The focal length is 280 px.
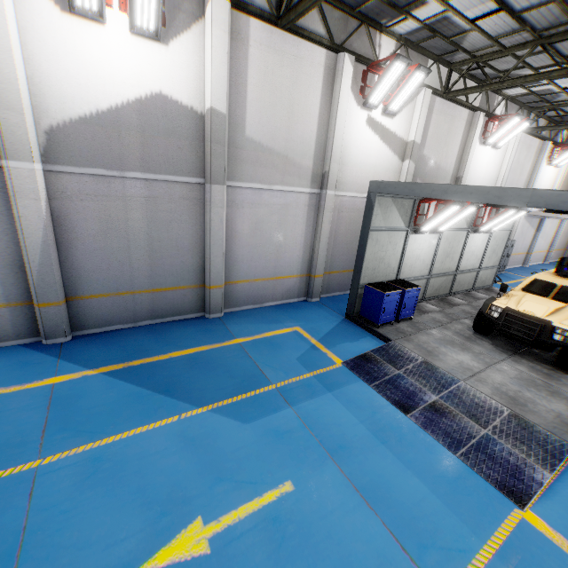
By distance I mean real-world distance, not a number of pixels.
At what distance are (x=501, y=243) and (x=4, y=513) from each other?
711 inches

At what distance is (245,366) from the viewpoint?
679 centimetres

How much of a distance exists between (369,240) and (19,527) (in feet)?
29.8

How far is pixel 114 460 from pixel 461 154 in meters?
16.5

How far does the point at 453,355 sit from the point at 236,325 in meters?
6.22

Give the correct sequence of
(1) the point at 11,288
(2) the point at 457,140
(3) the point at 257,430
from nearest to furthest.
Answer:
(3) the point at 257,430 < (1) the point at 11,288 < (2) the point at 457,140

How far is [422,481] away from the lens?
4.47 m

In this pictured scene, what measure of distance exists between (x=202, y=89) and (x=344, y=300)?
8.36 metres

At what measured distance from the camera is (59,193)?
20.6ft

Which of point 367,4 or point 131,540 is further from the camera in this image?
point 367,4

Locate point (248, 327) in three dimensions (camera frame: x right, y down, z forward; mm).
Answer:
(-1096, 1312, 8656)

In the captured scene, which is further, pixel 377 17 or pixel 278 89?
pixel 377 17

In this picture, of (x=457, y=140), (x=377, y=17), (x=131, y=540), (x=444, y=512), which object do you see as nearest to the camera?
(x=131, y=540)

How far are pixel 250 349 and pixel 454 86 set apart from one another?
13195 millimetres

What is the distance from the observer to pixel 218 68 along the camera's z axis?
6.85 metres

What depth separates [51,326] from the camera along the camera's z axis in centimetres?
681

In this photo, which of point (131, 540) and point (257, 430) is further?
point (257, 430)

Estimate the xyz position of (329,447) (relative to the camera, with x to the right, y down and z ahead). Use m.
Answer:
(0.79, 2.82, 4.89)

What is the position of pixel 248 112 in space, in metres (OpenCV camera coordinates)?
(-0.98, -4.68, 7.74)

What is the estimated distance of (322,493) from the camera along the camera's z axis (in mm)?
4156

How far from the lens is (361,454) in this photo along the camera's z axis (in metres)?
4.82

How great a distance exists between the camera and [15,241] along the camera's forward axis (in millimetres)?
6152

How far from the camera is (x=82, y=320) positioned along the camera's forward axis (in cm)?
733
